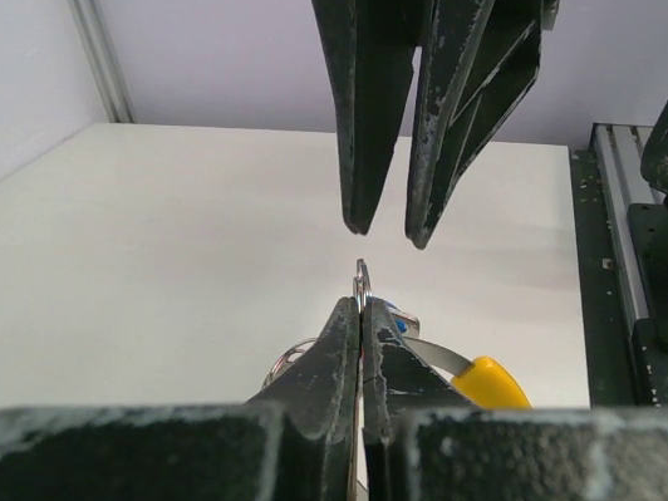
| the point at (80, 83) depth | 32.4 inches |
| the point at (52, 49) camera depth | 30.2 inches |
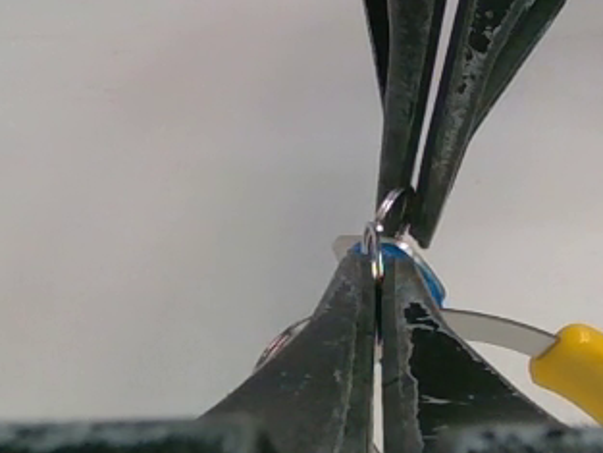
| the point at (341, 205) depth | 18.0 inches |
| the point at (588, 166) camera depth | 16.6 inches |
